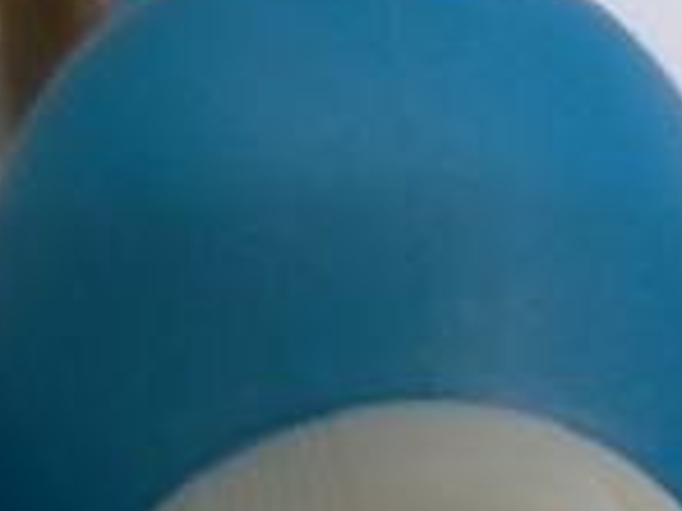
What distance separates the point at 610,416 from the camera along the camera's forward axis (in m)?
0.073

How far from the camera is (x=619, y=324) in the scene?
75 mm

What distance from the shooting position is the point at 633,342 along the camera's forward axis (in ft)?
0.247

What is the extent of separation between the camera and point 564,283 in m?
0.073

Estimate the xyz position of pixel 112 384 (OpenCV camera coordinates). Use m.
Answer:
(-0.016, 0.009, 0.068)

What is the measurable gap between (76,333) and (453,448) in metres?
0.027

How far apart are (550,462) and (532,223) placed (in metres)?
0.018

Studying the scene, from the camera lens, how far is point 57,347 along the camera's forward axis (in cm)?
7.0

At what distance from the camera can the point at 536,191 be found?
0.073 meters

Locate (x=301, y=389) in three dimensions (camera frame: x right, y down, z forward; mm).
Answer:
(-3, 9, 67)

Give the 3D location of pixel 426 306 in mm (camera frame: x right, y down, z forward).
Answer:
(5, 3, 70)

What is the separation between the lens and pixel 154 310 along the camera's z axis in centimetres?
6.9

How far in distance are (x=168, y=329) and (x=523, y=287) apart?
0.081ft

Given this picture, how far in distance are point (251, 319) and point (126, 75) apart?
0.021 meters

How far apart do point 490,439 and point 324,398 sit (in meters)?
0.011

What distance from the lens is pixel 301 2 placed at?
76 mm

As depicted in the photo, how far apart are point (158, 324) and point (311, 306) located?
0.034 feet

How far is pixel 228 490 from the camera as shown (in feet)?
0.205
